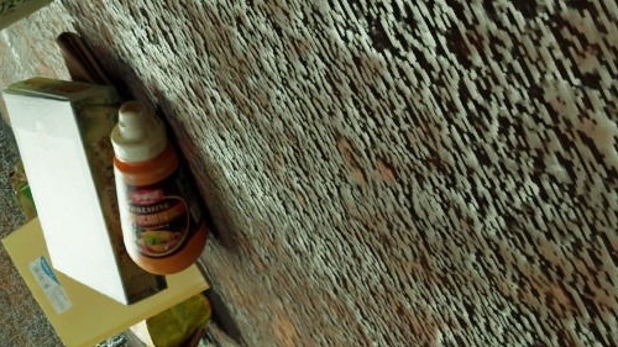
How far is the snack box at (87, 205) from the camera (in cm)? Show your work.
Endpoints: (55, 79), (121, 303)
Actual span ≈ 20.6 cm
Apparent span = sqrt((121 - 55)^2 + (303 - 79)^2) = 234 px
Focal length ≈ 1130 px
Distance = focal length * actual span / apparent span = 1130 * 20.6 / 234 = 99.5 cm
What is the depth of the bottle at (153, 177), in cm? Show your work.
Endpoints: (142, 103), (168, 275)
Actual span ≈ 13.3 cm
Apparent span = sqrt((168 - 142)^2 + (275 - 103)^2) = 174 px
Distance = focal length * actual span / apparent span = 1130 * 13.3 / 174 = 86.4 cm
